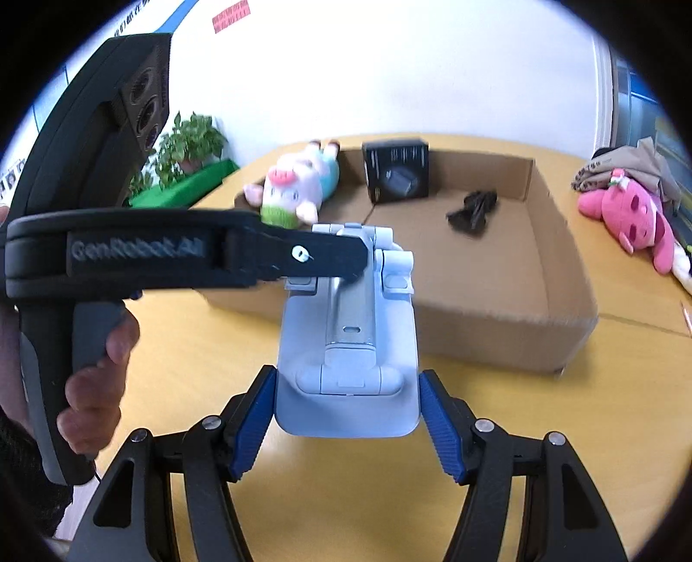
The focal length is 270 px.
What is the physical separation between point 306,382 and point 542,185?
1.206 ft

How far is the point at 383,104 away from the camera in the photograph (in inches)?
30.23

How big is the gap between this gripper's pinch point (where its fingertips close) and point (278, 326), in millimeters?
172

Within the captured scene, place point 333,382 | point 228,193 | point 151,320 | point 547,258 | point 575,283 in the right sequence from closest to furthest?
point 333,382 < point 575,283 < point 547,258 < point 151,320 < point 228,193

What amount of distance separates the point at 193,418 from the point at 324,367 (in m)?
0.208

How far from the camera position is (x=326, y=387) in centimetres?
10.4

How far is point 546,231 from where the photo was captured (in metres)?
0.249

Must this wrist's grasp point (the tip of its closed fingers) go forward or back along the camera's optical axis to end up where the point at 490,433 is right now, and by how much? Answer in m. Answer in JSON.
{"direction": "back", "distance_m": 0.061}

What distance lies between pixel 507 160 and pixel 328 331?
1.408 feet

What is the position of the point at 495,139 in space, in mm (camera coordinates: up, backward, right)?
(555, -703, 521)

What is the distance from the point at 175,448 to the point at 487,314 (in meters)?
0.180

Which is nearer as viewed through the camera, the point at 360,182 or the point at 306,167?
the point at 306,167

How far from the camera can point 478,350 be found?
19.0 centimetres

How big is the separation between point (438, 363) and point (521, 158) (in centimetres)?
36.4

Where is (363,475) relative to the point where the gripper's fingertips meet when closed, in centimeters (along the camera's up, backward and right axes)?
(-9.6, -3.4, 1.1)

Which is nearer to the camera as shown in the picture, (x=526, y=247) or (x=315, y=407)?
(x=315, y=407)

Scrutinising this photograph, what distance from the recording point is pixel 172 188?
1040 millimetres

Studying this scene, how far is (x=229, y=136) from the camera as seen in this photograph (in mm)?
1032

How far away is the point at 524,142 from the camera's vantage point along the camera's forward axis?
65.8 centimetres

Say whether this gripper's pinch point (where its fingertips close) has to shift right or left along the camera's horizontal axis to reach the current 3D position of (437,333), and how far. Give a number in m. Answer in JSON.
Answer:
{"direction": "right", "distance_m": 0.068}

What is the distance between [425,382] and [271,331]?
0.209 m

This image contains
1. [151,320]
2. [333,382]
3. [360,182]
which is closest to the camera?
[333,382]

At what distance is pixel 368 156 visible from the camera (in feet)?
1.176

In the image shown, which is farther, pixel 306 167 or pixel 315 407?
pixel 306 167

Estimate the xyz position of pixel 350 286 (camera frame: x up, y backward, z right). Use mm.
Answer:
(4, -116, 1)

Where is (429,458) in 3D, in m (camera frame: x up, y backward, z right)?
(-0.121, -0.164, 0.060)

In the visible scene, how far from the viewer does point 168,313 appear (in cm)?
33.9
